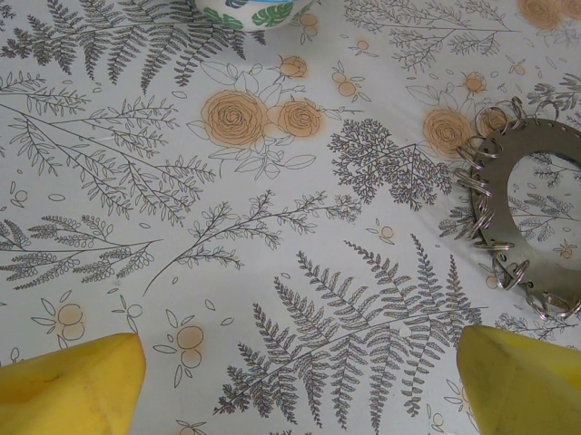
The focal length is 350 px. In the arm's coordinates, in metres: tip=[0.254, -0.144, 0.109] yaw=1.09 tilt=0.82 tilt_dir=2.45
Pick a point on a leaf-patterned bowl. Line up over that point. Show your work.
Leaf-patterned bowl: at (249, 15)
Going straight down, the gripper lands at: (259, 346)
Error right in the image ≈ -0.014 m
Error up in the image ≈ 0.174 m
Image right, in the arm's axes = (cos(yaw), sin(yaw)) = (cos(1.09), sin(1.09)) = (0.462, 0.887)
Image up, in the arm's axes = (-sin(yaw), cos(yaw)) = (-0.887, 0.462)
Move = error right * image right + error up * image up = -0.014 * (0.462, 0.887) + 0.174 * (-0.887, 0.462) = (-0.161, 0.068) m
Target = tip + move = (0.254, -0.144) + (-0.161, 0.068) = (0.093, -0.076) m
Length of the move = sqrt((-0.161)^2 + 0.068^2) = 0.175 m
Already lined up (within 0.02 m)? 0.175 >= 0.02, so no
